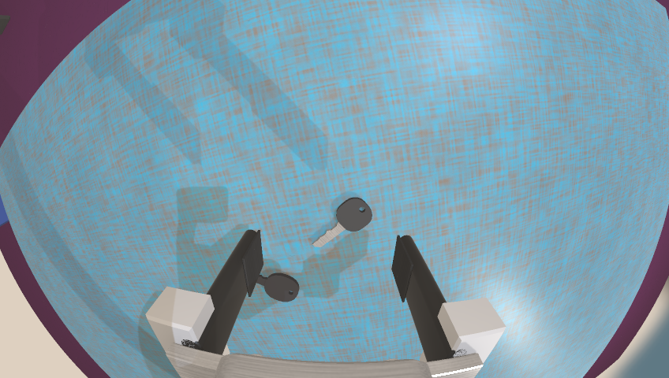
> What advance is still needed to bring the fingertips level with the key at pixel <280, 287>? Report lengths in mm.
35
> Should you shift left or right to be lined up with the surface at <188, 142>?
left
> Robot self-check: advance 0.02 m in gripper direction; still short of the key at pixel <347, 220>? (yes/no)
yes
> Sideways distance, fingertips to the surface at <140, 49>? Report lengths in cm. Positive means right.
-14.0
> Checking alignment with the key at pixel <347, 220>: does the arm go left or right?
right
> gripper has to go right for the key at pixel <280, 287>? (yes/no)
no
